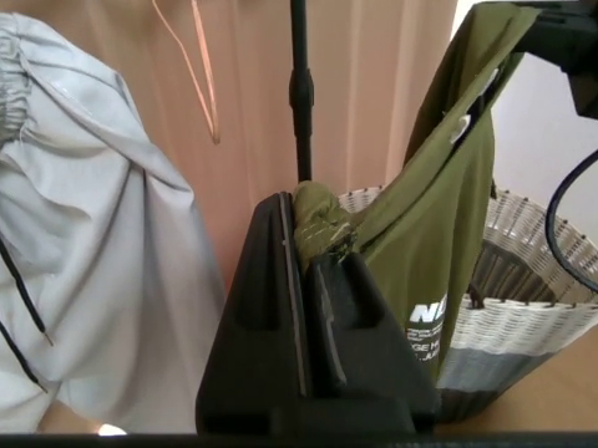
Find the distance between point [39, 312] and the camera. [mm] Answer in a sentence. That's 321mm.
From the camera, how far is point [432, 19] in mm? Answer in a sentence. The camera is 977mm from point [432, 19].
Give me the depth of point [194, 321]. [mm] Answer in a sentence. Its depth is about 343mm.
How far away does point [148, 196] sit from the point where this was shot in mm? Tell me briefly. Somewhere near 256mm.
Does the gap between the lens and point [232, 54] exceed 400mm? yep
Which one's nearer, point [163, 368] or point [231, 25]? Answer in a sentence. That would be point [163, 368].
